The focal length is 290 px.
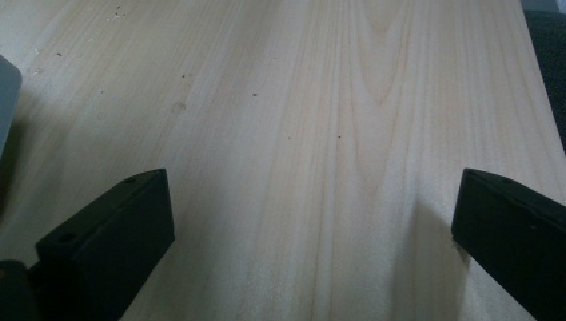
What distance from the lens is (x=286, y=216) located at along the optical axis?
0.100 m

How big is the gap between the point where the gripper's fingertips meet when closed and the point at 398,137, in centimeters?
4.0

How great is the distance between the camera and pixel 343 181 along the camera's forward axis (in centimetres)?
10.6

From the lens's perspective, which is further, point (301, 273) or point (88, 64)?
point (88, 64)

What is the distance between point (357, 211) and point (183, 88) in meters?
0.087

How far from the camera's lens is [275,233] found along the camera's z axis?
9.7 cm

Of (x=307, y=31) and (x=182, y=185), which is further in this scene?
(x=307, y=31)

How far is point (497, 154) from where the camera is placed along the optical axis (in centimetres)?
11.2

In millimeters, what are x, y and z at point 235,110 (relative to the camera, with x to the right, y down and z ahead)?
(-20, -21, 120)

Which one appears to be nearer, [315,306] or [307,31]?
[315,306]

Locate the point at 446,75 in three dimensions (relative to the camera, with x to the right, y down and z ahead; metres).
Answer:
(0.073, -0.038, 0.129)

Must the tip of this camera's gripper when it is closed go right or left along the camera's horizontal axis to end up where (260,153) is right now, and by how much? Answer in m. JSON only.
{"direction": "left", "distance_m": 0.018}

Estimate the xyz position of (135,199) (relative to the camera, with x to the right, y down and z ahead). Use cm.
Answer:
(-3.5, 0.9, 6.9)

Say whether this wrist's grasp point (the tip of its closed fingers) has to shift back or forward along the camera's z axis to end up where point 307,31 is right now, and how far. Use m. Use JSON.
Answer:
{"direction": "forward", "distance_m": 0.028}

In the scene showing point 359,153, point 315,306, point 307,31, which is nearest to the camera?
point 315,306

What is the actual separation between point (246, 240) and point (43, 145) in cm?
8.9

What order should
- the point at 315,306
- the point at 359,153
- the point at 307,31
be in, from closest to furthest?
1. the point at 315,306
2. the point at 359,153
3. the point at 307,31

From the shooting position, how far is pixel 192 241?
0.315 ft

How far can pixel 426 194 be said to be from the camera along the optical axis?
0.341 ft

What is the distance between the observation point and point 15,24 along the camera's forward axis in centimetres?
14.2

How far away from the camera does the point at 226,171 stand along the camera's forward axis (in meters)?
0.107

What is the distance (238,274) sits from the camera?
91 millimetres

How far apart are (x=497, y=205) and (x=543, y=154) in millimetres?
67

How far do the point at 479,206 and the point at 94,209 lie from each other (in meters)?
0.094

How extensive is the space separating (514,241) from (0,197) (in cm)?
15.8

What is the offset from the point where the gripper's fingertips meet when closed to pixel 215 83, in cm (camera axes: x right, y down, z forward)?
(-3.9, -4.1, 1.2)

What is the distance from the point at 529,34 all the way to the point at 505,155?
7.5 cm
